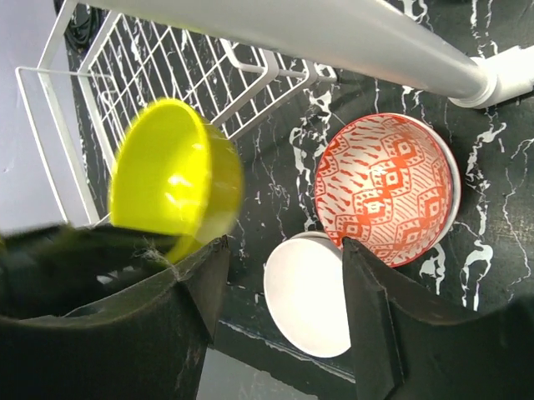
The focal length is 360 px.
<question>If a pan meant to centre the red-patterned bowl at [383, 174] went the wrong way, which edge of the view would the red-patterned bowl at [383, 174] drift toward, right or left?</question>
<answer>right</answer>
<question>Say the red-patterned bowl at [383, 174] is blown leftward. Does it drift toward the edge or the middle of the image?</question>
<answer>the middle</answer>
